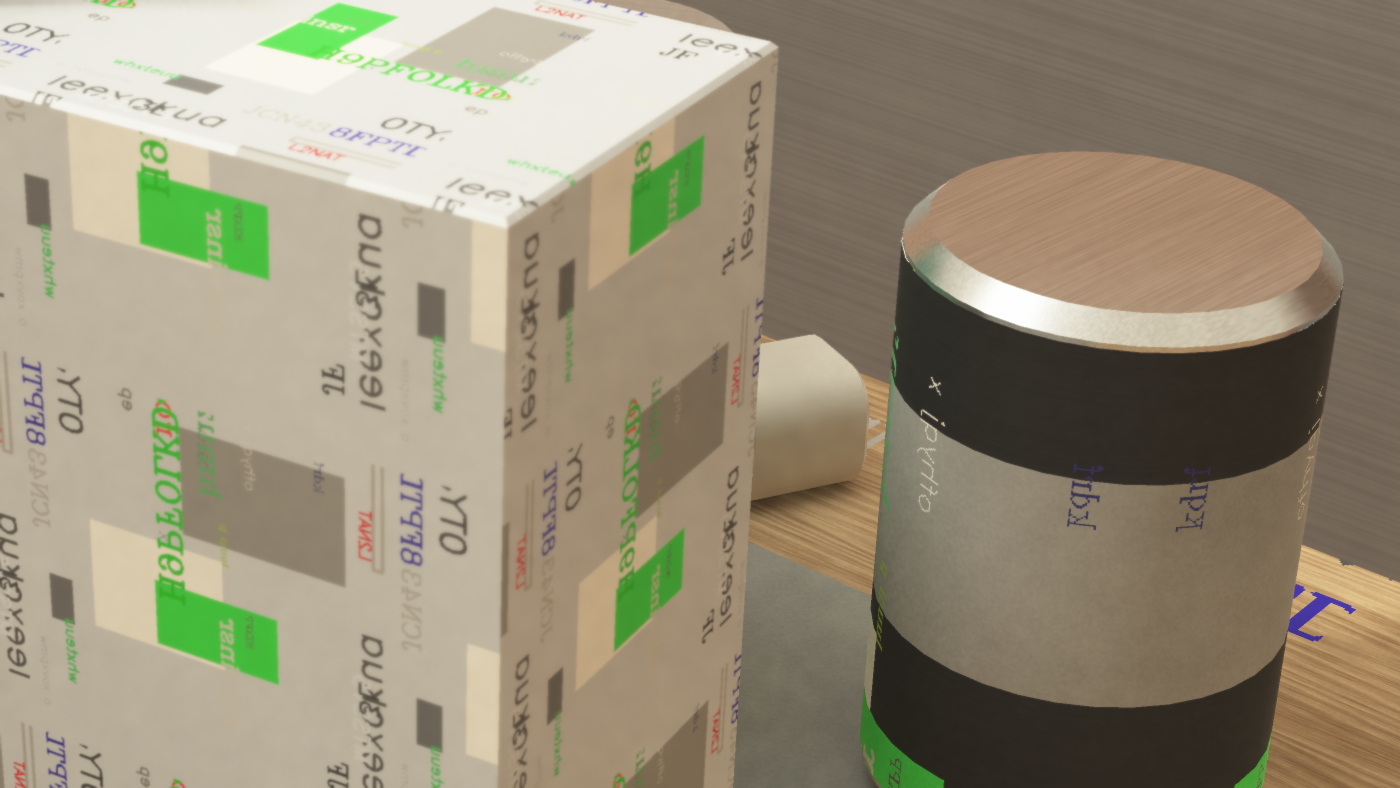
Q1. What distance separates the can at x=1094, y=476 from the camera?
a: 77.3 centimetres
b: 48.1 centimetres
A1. b: 48.1 centimetres

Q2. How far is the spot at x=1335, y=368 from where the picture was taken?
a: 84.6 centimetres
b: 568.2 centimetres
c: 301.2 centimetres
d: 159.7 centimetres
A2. a: 84.6 centimetres

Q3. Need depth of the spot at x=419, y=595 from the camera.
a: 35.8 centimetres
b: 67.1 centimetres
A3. a: 35.8 centimetres

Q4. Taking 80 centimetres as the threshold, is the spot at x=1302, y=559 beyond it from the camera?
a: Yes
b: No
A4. b: No

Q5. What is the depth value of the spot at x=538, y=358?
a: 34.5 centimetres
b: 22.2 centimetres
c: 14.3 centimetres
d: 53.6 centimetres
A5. a: 34.5 centimetres

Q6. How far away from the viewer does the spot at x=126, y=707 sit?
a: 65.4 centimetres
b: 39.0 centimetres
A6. b: 39.0 centimetres

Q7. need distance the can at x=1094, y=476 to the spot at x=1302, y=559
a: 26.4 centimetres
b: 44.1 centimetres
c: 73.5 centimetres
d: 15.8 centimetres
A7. d: 15.8 centimetres

